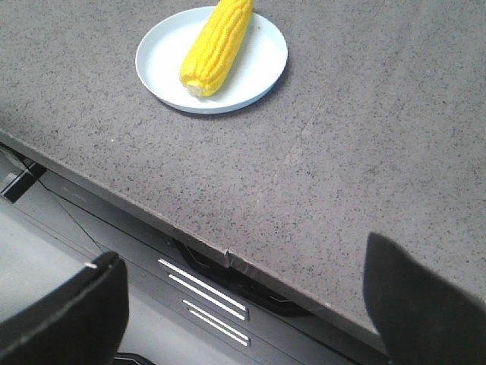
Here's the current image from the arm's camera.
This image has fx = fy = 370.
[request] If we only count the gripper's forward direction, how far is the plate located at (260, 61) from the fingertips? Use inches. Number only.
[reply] 15.5
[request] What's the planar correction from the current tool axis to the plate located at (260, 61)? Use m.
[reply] right 0.019 / up 0.038
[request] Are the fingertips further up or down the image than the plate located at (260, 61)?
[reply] down
